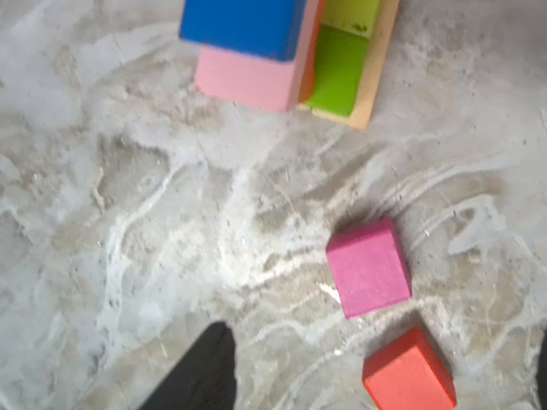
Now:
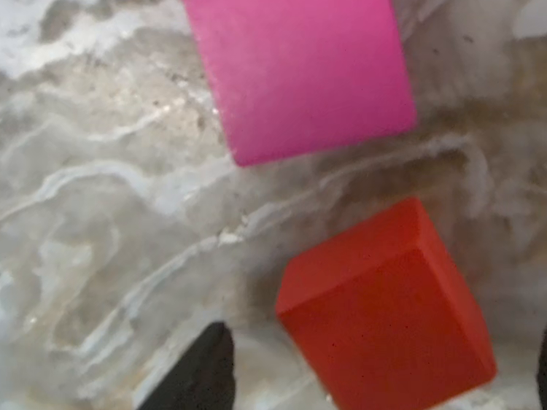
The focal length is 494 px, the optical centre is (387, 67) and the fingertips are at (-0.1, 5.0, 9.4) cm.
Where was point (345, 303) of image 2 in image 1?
[391, 375]
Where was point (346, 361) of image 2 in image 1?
[393, 406]
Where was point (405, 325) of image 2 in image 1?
[416, 383]
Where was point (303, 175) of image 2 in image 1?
[368, 320]
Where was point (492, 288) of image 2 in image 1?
[457, 368]
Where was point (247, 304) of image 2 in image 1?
[346, 386]
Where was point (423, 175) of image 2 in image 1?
[419, 315]
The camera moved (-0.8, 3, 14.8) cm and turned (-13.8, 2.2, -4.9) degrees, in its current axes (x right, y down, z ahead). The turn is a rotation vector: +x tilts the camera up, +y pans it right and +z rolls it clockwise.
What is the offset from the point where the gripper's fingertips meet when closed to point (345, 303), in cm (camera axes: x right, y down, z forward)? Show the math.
In image 1: (391, 375)
Lens distortion: small, but non-square pixels can throw off triangulation
Estimated depth ≈ 8.5 cm
Right of the camera ≈ -0.7 cm
Down from the camera ≈ 3.8 cm
Offset = (right, down, depth) - fingertips = (-0.7, 3.8, 8.5) - (-0.1, 5.0, 9.4) = (-0.6, -1.2, -0.9) cm
Would closing now pinch that exact spot? maybe
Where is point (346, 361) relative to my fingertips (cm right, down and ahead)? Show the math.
In image 1: (393, 406)
Lens distortion: small, but non-square pixels can throw off triangulation
Estimated depth ≈ 8.8 cm
Right of the camera ≈ -0.7 cm
Down from the camera ≈ 4.9 cm
Offset = (right, down, depth) - fingertips = (-0.7, 4.9, 8.8) - (-0.1, 5.0, 9.4) = (-0.6, -0.1, -0.6) cm
Would closing now pinch that exact spot? yes
